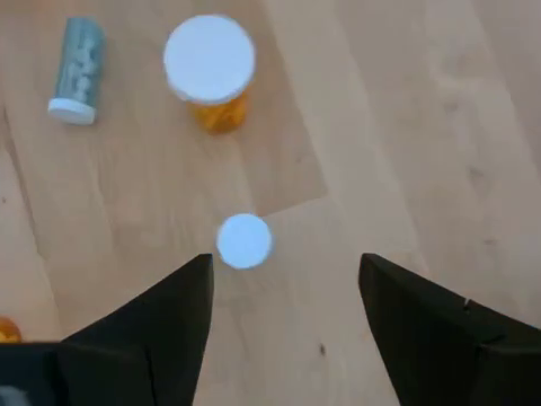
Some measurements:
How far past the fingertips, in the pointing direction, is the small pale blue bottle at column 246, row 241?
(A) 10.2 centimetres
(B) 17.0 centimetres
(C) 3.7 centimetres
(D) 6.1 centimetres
(D) 6.1 centimetres
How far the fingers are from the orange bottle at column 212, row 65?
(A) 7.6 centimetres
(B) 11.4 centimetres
(B) 11.4 centimetres
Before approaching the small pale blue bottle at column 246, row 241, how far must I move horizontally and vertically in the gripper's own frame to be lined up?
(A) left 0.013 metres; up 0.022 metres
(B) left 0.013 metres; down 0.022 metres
(B) left 0.013 metres; down 0.022 metres
